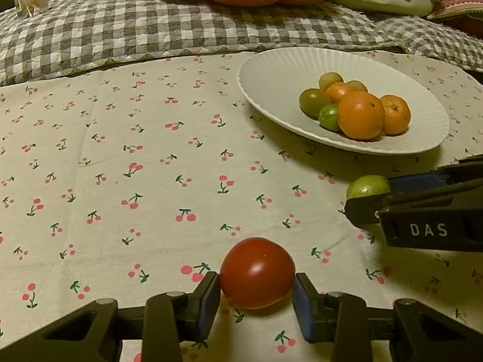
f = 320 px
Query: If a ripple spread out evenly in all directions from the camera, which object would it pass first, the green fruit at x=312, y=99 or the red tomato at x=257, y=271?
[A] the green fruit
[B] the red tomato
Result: B
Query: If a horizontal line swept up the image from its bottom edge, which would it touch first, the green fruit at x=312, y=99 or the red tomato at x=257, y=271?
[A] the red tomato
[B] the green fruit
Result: A
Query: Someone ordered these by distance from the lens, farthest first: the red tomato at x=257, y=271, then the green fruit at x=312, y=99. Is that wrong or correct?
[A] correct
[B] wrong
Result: B
